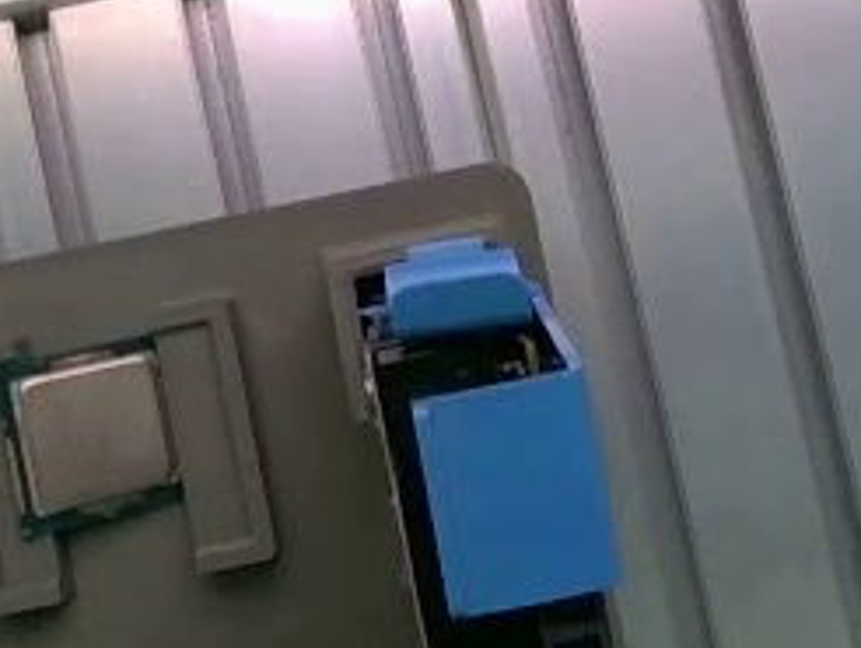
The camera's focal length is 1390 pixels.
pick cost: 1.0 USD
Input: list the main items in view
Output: grey tray, silver processor, blue and black part, ribbed metal surface
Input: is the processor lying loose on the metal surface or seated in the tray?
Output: seated in the tray
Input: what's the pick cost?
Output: The pick cost is 1.0 USD.
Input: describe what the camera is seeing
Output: A grey tray holding a square silver processor and a part with a blue plastic housing sits on a ribbed metallic surface.
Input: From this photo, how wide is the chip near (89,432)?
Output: 1.2 in
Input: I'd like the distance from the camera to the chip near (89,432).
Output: 11.8 in
